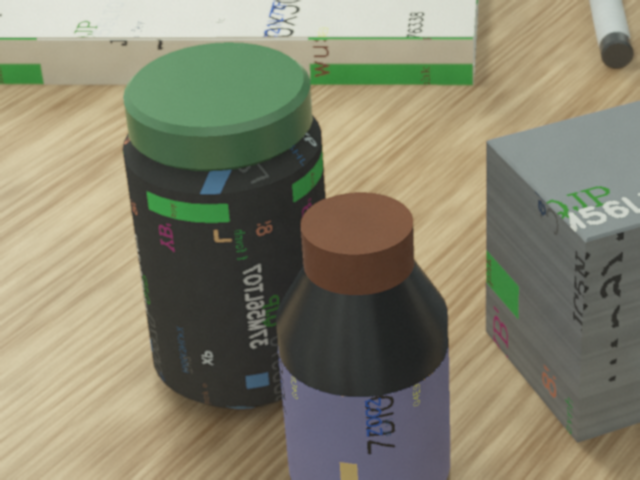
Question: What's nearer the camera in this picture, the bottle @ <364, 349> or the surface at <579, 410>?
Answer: the bottle @ <364, 349>

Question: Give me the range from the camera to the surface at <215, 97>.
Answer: 480 millimetres

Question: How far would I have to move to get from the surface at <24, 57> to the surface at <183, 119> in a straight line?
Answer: 262 millimetres

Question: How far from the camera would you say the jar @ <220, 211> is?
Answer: 477 millimetres

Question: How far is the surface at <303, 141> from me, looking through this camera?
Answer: 489 millimetres

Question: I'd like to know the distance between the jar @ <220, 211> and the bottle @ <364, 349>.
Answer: 73 millimetres

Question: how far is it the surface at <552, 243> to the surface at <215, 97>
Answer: 109 millimetres

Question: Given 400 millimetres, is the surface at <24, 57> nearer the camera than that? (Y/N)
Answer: N

